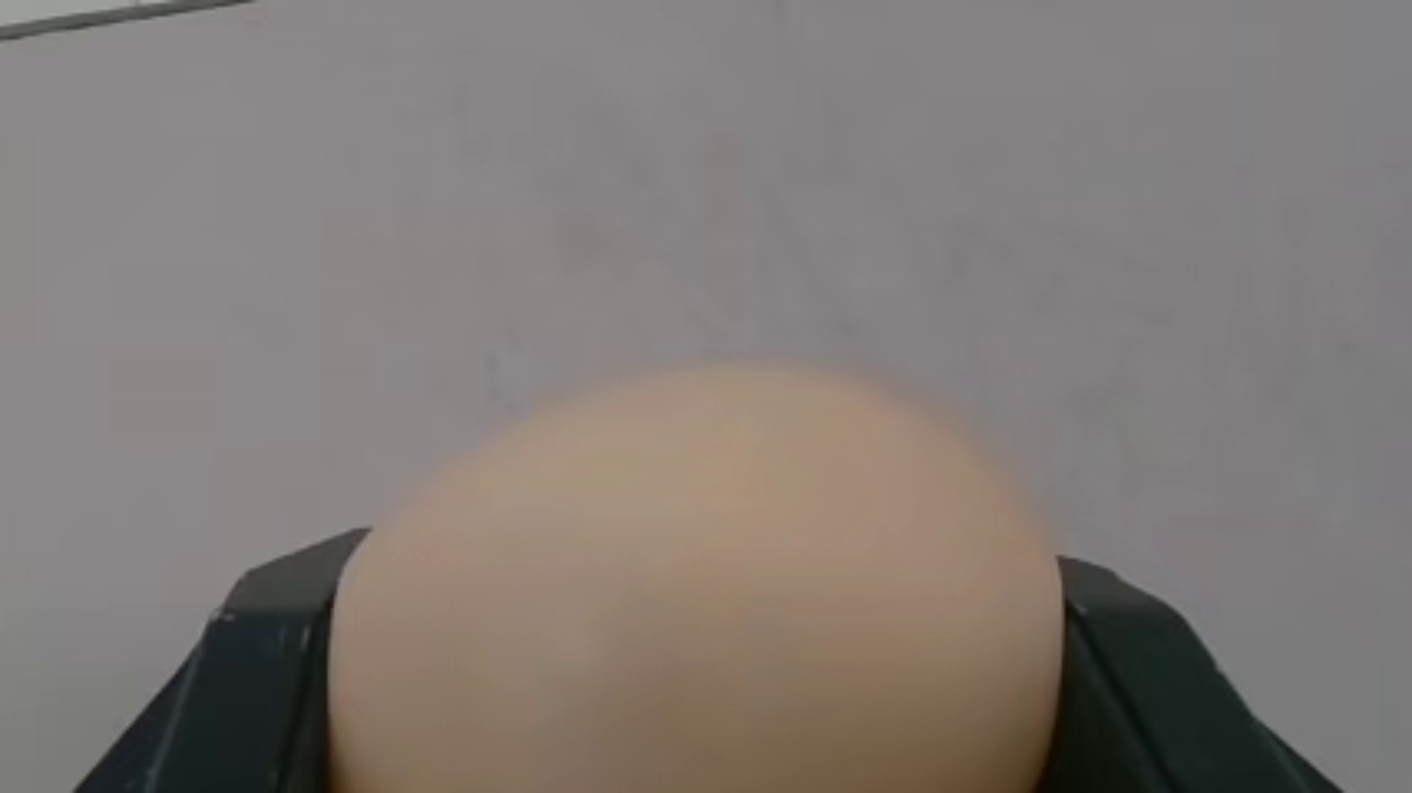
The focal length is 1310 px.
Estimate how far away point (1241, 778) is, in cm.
6.5
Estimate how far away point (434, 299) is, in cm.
11.9
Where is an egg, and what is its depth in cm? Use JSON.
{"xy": [699, 665], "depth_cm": 6.5}
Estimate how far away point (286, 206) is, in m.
0.125
